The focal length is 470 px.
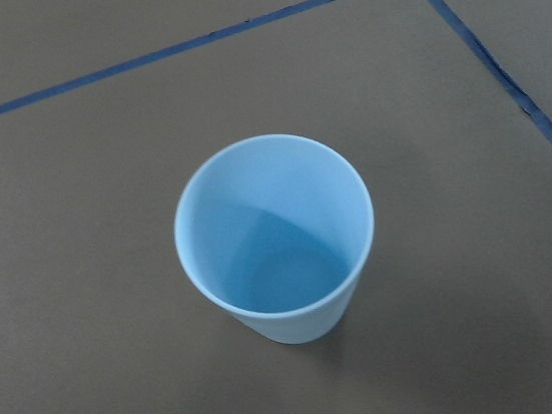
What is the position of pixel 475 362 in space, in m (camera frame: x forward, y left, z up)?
(0.219, -0.095, -0.074)

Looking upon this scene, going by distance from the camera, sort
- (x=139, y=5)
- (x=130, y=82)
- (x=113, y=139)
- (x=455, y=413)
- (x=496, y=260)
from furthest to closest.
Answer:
(x=139, y=5) > (x=130, y=82) > (x=113, y=139) > (x=496, y=260) > (x=455, y=413)

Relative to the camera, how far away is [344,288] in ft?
0.515

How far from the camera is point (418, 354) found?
0.224 m

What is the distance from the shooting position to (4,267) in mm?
279

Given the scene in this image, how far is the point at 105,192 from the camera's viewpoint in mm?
295

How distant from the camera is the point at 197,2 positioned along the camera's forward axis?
0.376 metres

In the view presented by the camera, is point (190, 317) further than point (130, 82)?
No

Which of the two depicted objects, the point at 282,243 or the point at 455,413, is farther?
the point at 282,243

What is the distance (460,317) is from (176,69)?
252 mm

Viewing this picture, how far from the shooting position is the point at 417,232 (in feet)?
0.835

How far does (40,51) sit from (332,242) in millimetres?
288

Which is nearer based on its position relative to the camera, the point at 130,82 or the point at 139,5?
the point at 130,82

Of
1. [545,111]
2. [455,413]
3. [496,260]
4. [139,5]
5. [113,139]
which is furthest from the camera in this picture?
[139,5]

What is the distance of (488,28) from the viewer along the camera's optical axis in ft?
1.060

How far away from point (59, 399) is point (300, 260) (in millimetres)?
140

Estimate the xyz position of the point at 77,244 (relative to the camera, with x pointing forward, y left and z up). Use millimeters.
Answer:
(280, 118, -22)

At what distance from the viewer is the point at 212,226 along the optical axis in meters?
0.204

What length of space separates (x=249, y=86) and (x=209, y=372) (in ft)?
0.623

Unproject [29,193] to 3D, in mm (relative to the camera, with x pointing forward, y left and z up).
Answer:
(302, 158, 8)

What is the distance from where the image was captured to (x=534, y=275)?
0.235m

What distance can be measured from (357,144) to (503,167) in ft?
0.282
